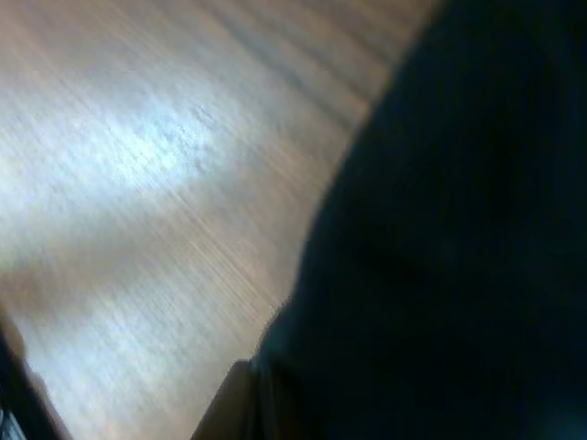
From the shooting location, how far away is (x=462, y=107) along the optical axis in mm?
114

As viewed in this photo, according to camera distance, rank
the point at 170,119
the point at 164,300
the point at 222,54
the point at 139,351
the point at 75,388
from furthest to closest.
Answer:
1. the point at 75,388
2. the point at 139,351
3. the point at 164,300
4. the point at 170,119
5. the point at 222,54

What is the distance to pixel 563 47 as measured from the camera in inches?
3.93

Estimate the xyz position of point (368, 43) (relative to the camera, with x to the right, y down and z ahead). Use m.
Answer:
(0.021, -0.049, 0.122)

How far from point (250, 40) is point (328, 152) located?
0.157ft

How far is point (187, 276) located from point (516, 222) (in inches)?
5.01

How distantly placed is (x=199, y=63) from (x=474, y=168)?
103 mm

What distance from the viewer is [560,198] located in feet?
0.355

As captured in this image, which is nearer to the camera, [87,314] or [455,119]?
[455,119]

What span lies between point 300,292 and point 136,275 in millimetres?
100

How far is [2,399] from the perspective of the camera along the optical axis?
32.3cm

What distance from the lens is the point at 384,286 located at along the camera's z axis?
13.8 centimetres

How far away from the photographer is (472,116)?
114mm

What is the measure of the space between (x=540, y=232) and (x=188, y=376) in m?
0.156

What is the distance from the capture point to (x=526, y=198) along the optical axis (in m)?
0.113

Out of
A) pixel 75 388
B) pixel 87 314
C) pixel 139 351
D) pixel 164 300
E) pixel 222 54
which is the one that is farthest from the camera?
pixel 75 388

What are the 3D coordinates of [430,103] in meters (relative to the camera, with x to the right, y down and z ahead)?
(0.036, -0.031, 0.117)

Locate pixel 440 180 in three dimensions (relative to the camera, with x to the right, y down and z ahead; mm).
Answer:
(40, -11, 123)

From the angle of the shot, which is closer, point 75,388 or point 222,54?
point 222,54

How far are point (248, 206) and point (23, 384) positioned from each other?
0.305 metres

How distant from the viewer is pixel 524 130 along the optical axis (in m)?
0.109

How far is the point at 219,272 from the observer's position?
6.81 inches

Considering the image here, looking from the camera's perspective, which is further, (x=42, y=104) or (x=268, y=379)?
(x=42, y=104)
